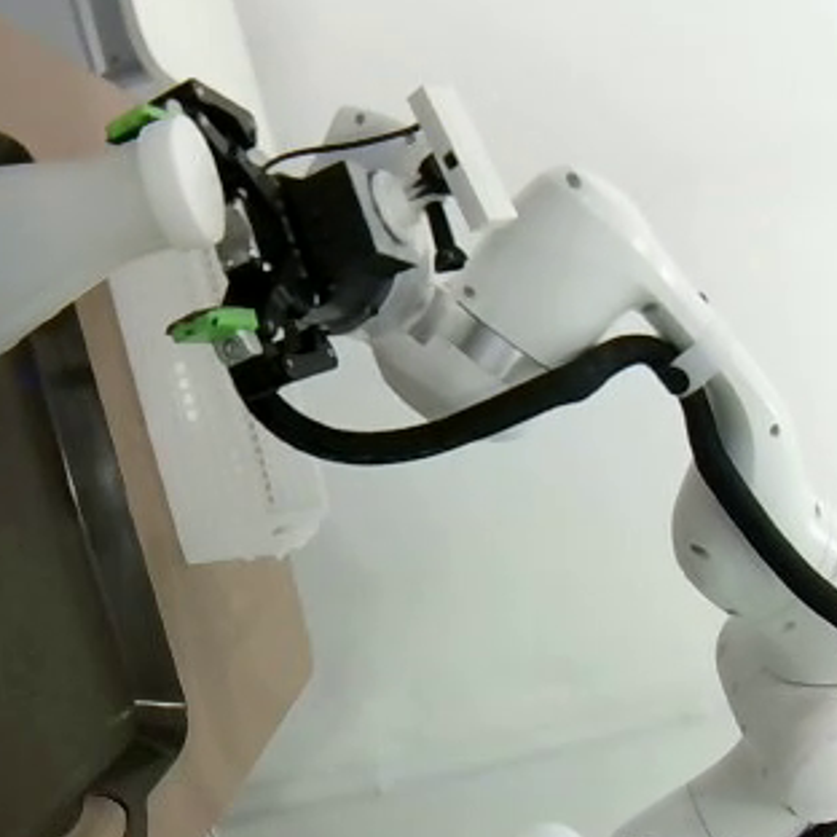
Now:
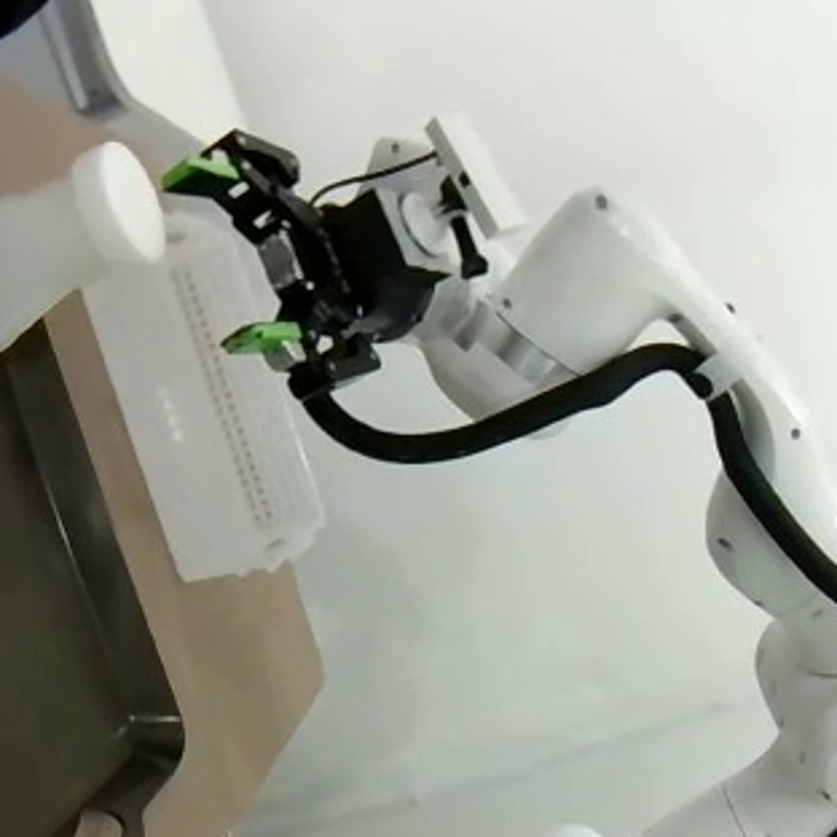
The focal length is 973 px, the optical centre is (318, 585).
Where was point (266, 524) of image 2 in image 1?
[271, 510]
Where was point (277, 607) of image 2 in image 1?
[275, 594]
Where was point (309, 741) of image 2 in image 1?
[282, 726]
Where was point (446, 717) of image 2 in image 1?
[421, 710]
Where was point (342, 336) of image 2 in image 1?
moved
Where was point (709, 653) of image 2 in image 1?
[686, 662]
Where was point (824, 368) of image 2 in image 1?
[821, 388]
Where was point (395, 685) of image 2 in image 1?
[372, 675]
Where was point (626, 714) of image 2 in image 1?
[600, 718]
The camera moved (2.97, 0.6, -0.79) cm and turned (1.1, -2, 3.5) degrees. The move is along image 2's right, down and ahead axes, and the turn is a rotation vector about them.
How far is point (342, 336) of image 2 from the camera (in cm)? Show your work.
Match in image 1: it moved, so can't triangulate
Estimated depth ≈ 51.9 cm
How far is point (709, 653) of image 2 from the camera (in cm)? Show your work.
Match in image 1: (686, 662)
Lens distortion: too large to triangulate
Estimated depth ≈ 178.0 cm
